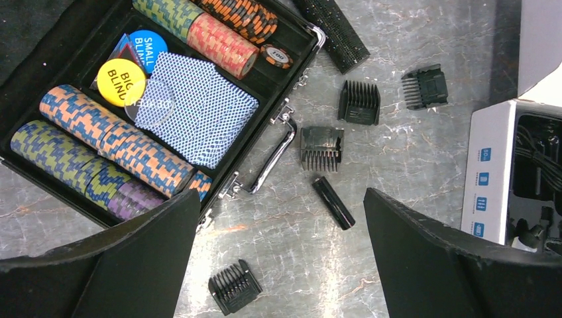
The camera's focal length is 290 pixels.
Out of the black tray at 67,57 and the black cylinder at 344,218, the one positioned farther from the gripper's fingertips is the black tray.
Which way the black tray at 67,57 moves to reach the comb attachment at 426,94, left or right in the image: right.
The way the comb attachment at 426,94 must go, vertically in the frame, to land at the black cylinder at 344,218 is down.
